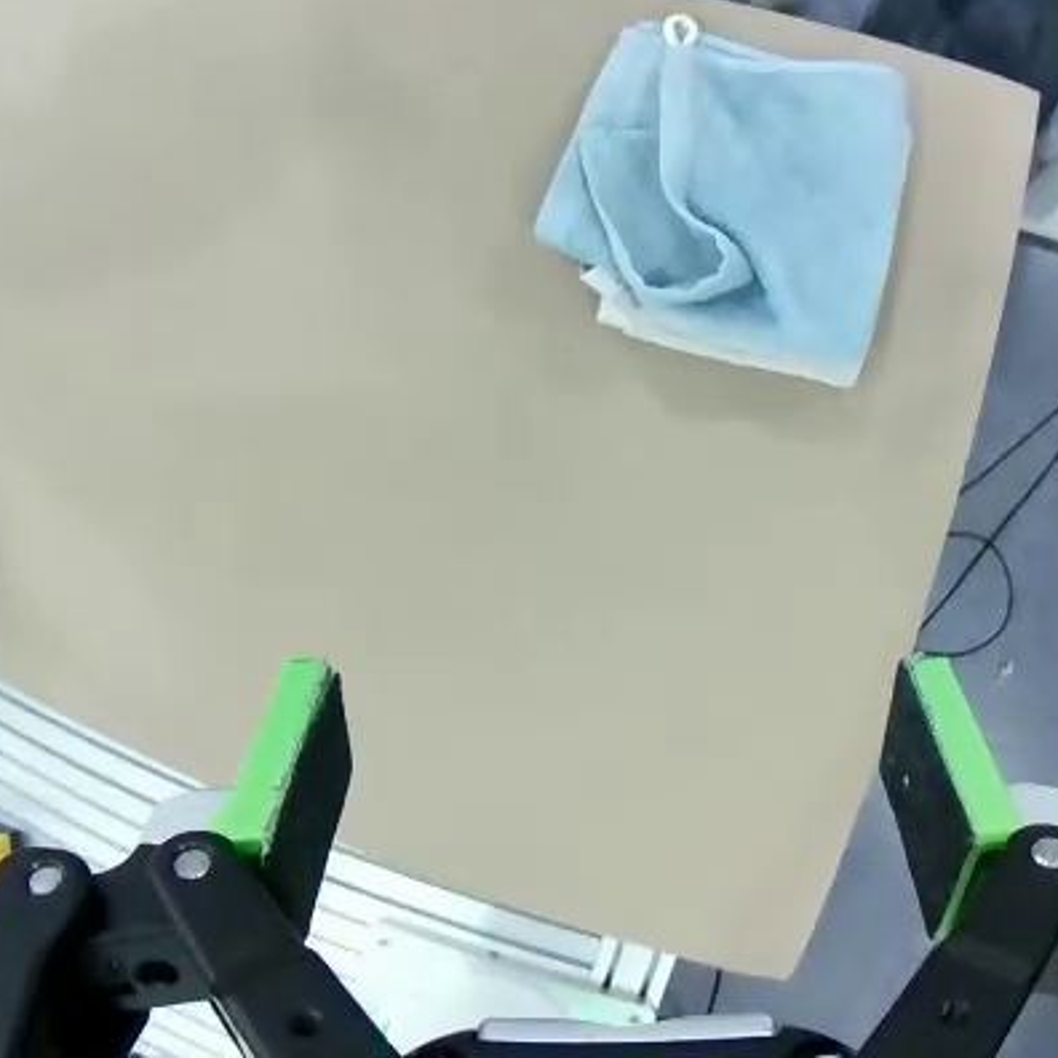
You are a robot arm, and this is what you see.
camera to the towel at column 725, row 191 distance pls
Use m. Close to 0.527 m.
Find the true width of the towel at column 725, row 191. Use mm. I'd put it at 204 mm.
